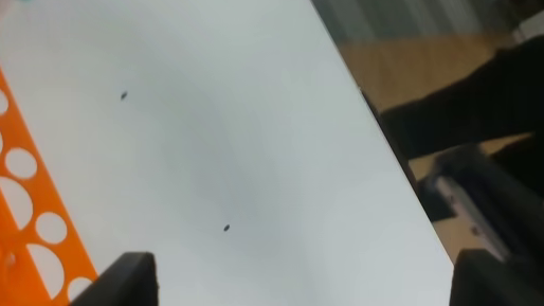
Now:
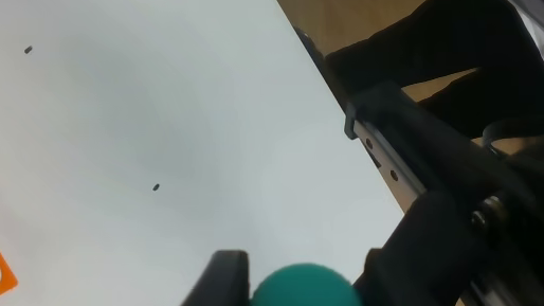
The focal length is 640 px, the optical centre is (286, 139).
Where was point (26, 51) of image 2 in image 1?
[121, 97]
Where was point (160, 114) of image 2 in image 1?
[234, 161]
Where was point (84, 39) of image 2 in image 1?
[172, 88]
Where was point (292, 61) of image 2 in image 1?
[356, 118]
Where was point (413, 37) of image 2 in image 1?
[469, 100]
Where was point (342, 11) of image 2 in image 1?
[397, 70]
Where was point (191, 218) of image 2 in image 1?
[257, 260]
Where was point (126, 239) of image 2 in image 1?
[199, 275]
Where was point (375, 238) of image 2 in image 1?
[429, 296]
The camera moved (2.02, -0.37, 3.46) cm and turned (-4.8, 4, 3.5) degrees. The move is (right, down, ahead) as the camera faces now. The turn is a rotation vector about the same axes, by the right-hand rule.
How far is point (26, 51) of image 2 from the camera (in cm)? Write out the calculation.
In image 1: (121, 97)
Lens distortion: small
Corrected for the turn = (121, 97) rotated by (4.8, -4, -3.5) degrees = (67, 53)
Shift in x = 67 − 26 = 41 px
Pixels from centre = 67 − 286 = -219 px
Depth = (focal length × move right − pixels from centre × move ahead) ÷ shift = (640 × 2.02 − (-219) × 3.46) ÷ 41 = (1292.8 − (-757.74)) ÷ 41 = 2050.54 ÷ 41 = 50.0 cm
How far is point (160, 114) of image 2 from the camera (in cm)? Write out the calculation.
In image 1: (234, 161)
Lens distortion: small
Corrected for the turn = (234, 161) rotated by (4.8, -4, -3.5) degrees = (188, 112)
Shift in x = 188 − 160 = 28 px
Pixels from centre = 188 − 286 = -98 px
Depth = (focal length × move right − pixels from centre × move ahead) ÷ shift = (640 × 2.02 − (-98) × 3.46) ÷ 28 = (1292.8 − (-339.08)) ÷ 28 = 1631.88 ÷ 28 = 58.3 cm
